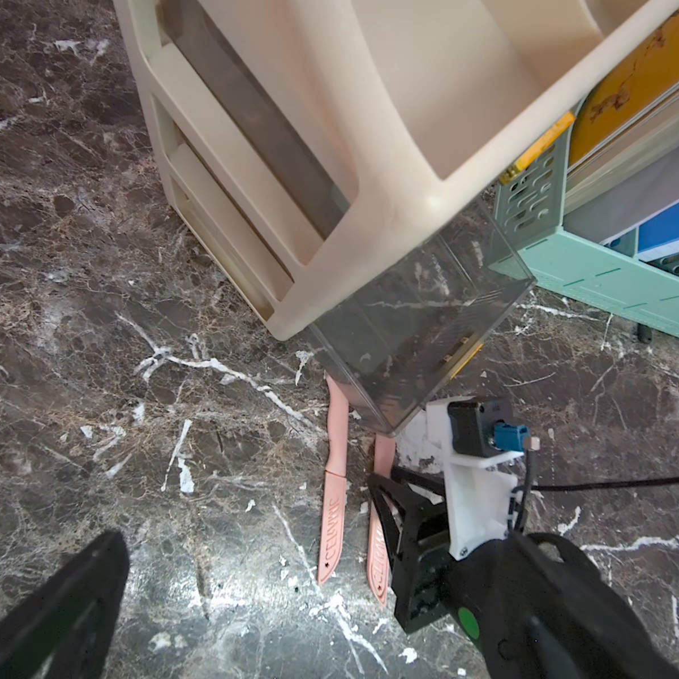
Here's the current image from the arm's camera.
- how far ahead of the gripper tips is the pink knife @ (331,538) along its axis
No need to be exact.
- About 158 millimetres
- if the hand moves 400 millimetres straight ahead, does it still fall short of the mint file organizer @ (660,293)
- No
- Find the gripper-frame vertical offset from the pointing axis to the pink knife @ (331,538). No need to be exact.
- 205 millimetres down
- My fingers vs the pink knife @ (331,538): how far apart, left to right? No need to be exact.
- 19 millimetres right
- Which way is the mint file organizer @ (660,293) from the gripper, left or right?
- Right
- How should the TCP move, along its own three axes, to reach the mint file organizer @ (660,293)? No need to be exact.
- 338 millimetres right; 41 millimetres down; 282 millimetres forward
